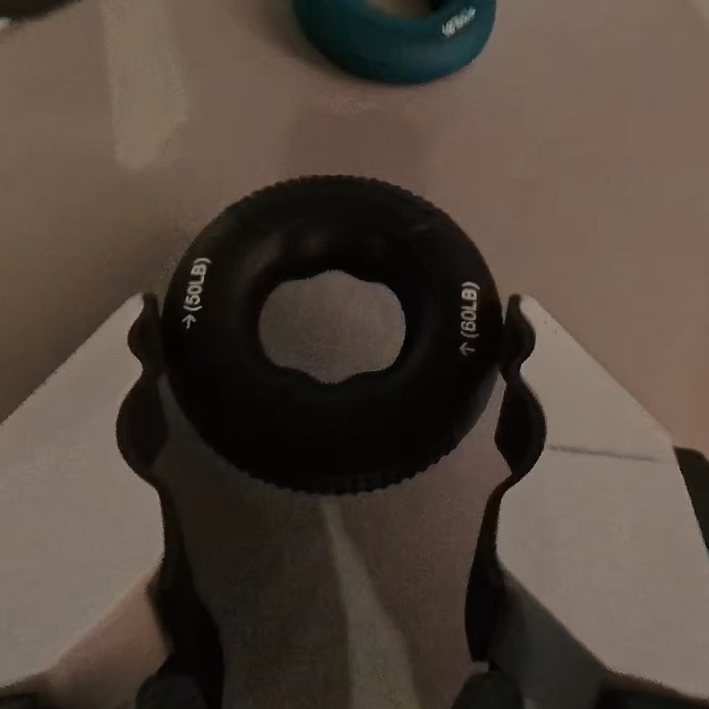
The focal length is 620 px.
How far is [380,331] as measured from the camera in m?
0.196

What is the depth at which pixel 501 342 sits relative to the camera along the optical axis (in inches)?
5.26

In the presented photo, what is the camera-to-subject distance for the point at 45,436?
0.091 m

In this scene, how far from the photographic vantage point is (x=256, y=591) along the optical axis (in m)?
0.163

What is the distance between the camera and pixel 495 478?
184 millimetres

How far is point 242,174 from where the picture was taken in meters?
0.210

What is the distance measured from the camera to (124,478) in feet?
0.274

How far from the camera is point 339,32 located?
22.0cm

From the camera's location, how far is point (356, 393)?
127mm
